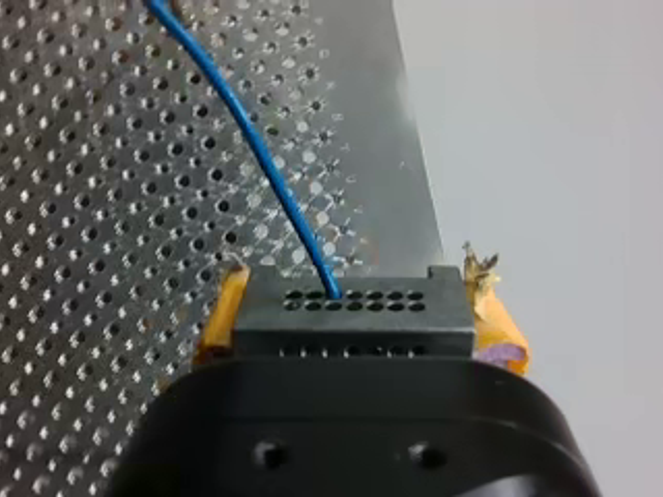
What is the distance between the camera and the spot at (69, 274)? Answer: 0.41 m
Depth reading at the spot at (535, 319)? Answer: 0.44 m
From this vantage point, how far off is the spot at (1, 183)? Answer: 0.40 m
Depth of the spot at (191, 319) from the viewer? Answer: 0.41 m
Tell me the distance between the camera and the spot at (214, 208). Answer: 0.41 m
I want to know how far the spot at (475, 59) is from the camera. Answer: 0.44 m
